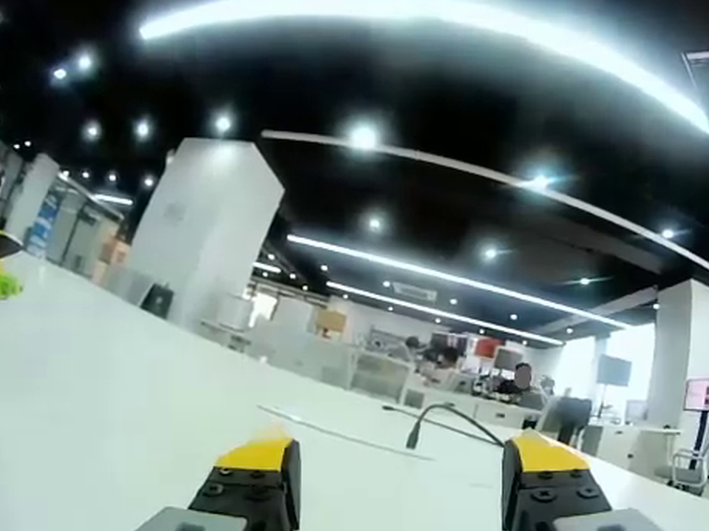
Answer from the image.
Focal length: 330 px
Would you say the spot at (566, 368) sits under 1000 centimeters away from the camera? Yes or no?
yes
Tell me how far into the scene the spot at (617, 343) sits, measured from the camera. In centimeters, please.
~467.0 centimeters
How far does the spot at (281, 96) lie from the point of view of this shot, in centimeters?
~285.0 centimeters
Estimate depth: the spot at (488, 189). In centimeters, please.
~313.9 centimeters
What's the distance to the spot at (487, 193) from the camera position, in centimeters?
~322.0 centimeters
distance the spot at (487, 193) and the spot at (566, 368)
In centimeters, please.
~400.5 centimeters
